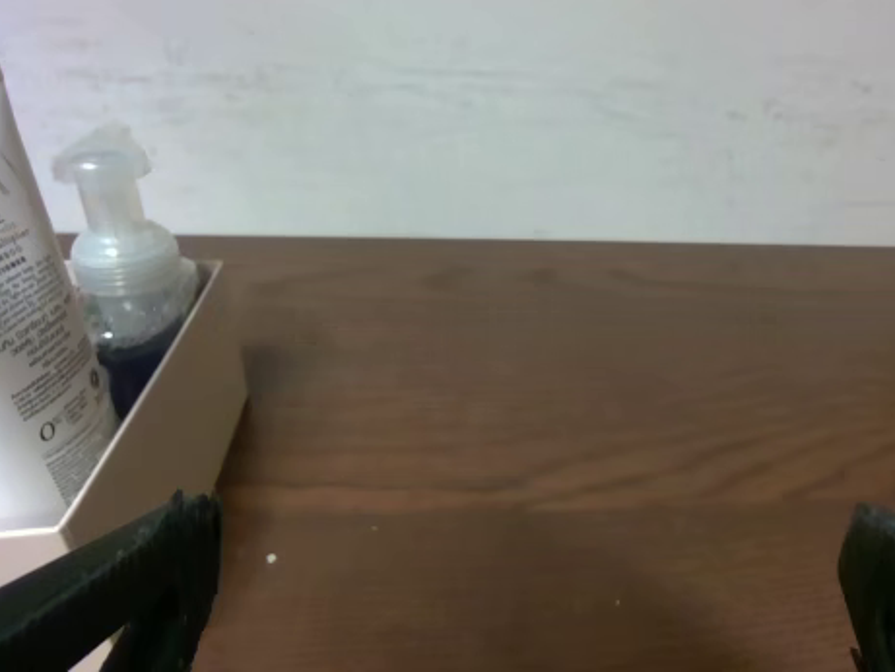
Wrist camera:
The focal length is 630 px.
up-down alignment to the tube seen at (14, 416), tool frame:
Down 34mm.
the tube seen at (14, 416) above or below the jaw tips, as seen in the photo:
Above.
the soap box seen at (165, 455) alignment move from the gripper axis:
Left 152mm and down 89mm.
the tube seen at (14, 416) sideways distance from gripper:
Left 156mm.
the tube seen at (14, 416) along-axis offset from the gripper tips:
87mm.
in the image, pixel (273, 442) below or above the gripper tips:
Above.
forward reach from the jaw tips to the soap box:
141mm.
